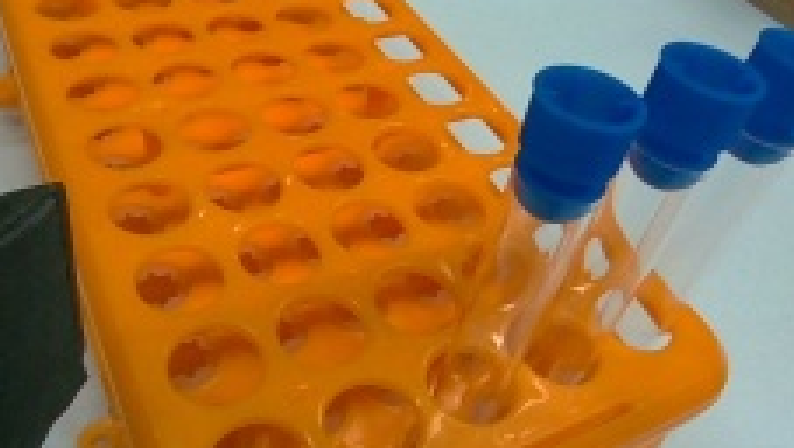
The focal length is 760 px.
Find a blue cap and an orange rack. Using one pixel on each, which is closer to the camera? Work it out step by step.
Blue cap: at (585, 110), depth ≈ 10.8 cm
Orange rack: at (271, 138), depth ≈ 19.9 cm
Depths: 10.8 < 19.9
Closer to the camera: blue cap
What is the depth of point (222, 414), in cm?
14.0
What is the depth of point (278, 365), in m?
0.15
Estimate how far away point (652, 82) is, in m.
0.12
